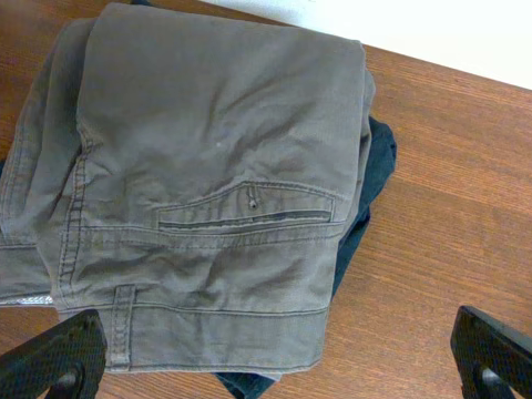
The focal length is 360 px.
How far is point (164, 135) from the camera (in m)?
0.267
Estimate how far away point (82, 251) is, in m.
0.227
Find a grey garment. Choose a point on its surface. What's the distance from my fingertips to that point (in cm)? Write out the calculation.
Where the fingertips would meet: at (277, 327), depth ~ 9.5 cm
Grey garment: at (173, 211), depth ~ 25.9 cm
Forward = object depth - fingertip depth = 25.9 - 9.5 = 16.4 cm
Right of the fingertips ~ -7.7 cm
Down from the fingertips ~ -2.6 cm
Distance = sqrt(forward**2 + right**2 + down**2) = sqrt(16.4**2 + (-7.7)**2 + (-2.6)**2) = 18.3 cm
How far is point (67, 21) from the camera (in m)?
0.382
